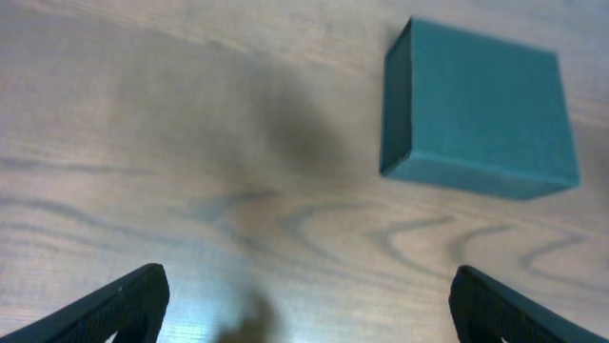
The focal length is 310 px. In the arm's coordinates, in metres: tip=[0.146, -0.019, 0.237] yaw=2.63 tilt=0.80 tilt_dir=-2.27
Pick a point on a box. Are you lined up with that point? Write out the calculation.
Box: pixel (477, 130)
Where the gripper would land if lowered straight down: (260, 276)
Gap right in the picture: about 0.220 m
Gap up in the picture: about 0.152 m
Picture right, in the arm's axes = (cos(yaw), sin(yaw)) = (cos(2.63), sin(2.63)) = (-0.872, 0.490)
Picture up, in the arm's axes = (-sin(yaw), cos(yaw)) = (-0.490, -0.872)
Move = gap right * picture right + gap up * picture up = 0.220 * (-0.872, 0.490) + 0.152 * (-0.490, -0.872) = (-0.266, -0.025) m
New position = tip + move = (0.146, -0.019) + (-0.266, -0.025) = (-0.120, -0.044) m
Length of the move = sqrt((-0.266)^2 + (-0.025)^2) = 0.267 m
Lined up (within 0.02 m)? 0.267 >= 0.02, so no
